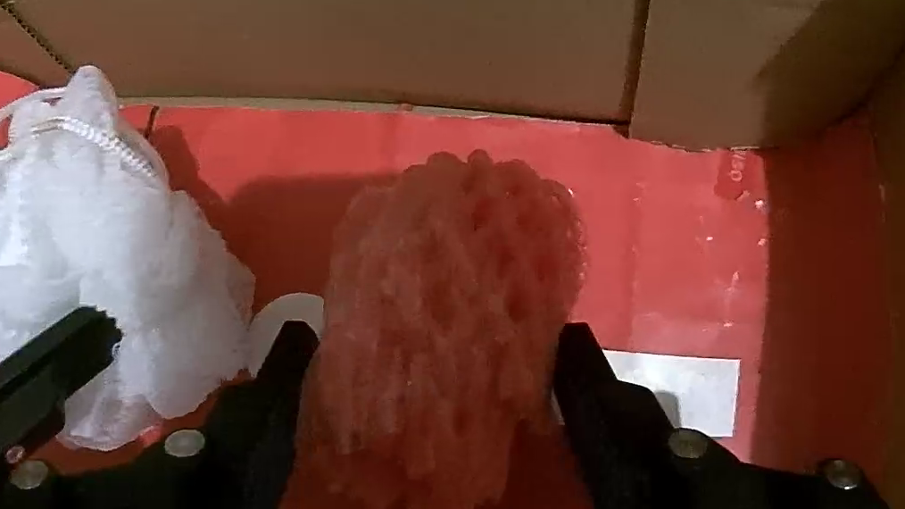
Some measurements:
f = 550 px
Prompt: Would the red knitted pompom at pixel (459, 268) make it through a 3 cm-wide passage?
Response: No.

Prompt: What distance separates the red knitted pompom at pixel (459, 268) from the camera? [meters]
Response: Somewhere near 0.106 m.

